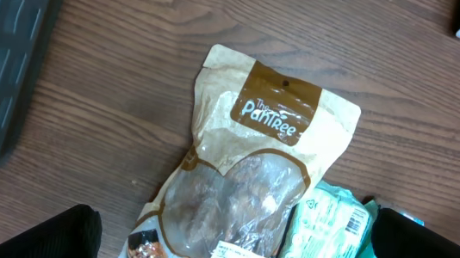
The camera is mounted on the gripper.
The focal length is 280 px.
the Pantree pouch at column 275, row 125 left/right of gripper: Right.
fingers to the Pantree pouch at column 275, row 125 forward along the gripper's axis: 15.4 cm.
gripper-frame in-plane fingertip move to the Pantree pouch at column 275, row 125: Right: 3.9 cm, then down: 4.0 cm.
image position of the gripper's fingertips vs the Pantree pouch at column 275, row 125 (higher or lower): Lower.
